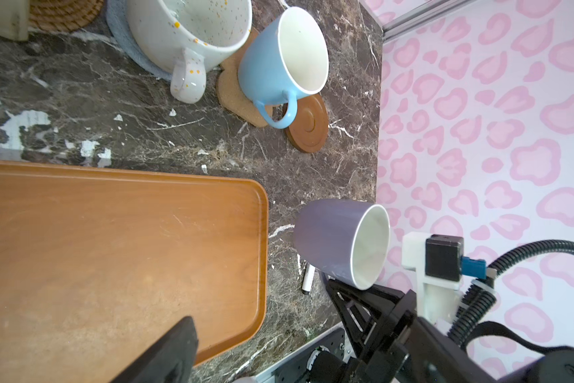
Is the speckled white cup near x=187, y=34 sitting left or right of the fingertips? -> To reach the speckled white cup near x=187, y=34, the hand has to go left.
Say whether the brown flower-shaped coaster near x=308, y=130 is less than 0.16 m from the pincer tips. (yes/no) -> no
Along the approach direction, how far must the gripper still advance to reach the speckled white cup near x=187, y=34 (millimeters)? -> Measured along the approach axis, the fingertips are short of the speckled white cup near x=187, y=34 by 155 mm.
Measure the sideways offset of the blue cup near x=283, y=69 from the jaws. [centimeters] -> The arm's lateral step to align the jaws with the blue cup near x=283, y=69 is 1.5 cm left.
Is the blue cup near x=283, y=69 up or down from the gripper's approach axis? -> To aim directly at the blue cup near x=283, y=69, the end effector must shift, in its own frame, up.
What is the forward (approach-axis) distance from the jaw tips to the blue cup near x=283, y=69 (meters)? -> Along the gripper's pointing direction, the blue cup near x=283, y=69 lies ahead of the fingertips by 0.210 m.
